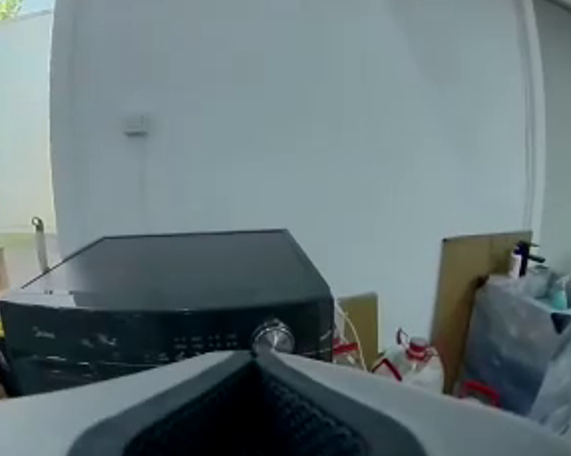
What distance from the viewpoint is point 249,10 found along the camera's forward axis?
1.004m

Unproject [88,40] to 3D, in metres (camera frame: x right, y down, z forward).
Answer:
(-0.776, -0.740, 0.922)

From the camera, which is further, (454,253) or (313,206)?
(454,253)

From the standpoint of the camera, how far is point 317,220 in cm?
122.5

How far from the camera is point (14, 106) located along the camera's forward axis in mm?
1152

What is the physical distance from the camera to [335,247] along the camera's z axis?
1265mm

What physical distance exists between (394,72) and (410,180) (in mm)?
465

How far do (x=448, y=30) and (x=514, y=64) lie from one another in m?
0.458

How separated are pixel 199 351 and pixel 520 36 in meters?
2.016

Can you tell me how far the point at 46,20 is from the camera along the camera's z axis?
3.539ft

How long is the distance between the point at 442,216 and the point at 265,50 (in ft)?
3.472

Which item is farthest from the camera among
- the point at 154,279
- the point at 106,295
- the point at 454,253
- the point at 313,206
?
the point at 454,253

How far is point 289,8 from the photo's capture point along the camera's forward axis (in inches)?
40.39

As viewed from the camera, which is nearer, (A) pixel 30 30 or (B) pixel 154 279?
(B) pixel 154 279

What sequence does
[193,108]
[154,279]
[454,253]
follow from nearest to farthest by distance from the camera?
[154,279] → [193,108] → [454,253]

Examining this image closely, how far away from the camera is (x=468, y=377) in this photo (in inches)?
55.52

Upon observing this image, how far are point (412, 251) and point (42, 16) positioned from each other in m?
2.219

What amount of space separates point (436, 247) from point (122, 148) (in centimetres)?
143.7

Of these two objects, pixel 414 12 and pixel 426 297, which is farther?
pixel 426 297

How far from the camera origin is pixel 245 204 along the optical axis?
1.162 metres

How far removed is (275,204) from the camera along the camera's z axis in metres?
1.182

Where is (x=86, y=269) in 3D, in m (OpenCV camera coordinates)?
(-0.429, 0.097, 0.575)

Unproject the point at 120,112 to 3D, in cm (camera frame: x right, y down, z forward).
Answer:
(-63.4, -44.2, 101.1)
